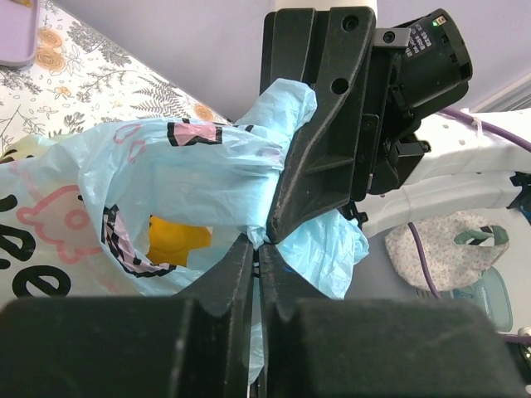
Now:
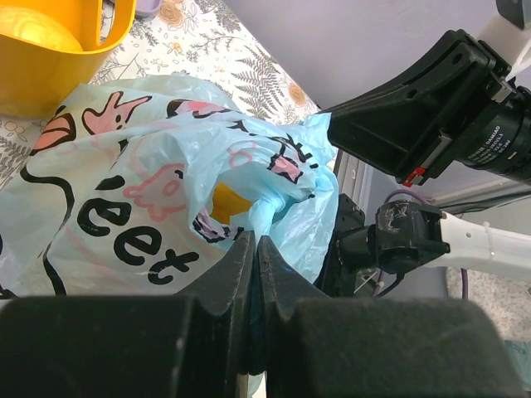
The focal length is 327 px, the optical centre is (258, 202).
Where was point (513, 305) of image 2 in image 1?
[447, 257]
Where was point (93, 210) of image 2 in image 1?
out of view
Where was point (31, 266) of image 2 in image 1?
out of view
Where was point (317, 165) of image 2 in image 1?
moved
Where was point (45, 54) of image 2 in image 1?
out of view
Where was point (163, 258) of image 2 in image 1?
hidden
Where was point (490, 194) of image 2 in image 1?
hidden
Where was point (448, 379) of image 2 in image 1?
on the gripper
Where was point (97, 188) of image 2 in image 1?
out of view
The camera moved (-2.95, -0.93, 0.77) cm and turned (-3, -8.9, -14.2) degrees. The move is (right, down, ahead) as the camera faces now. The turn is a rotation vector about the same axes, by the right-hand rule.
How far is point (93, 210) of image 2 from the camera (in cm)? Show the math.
In image 1: out of view, so can't triangulate
Depth by eye ~ 16.4 cm
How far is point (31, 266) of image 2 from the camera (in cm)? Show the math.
In image 1: out of view, so can't triangulate
Depth by eye ~ 17.7 cm
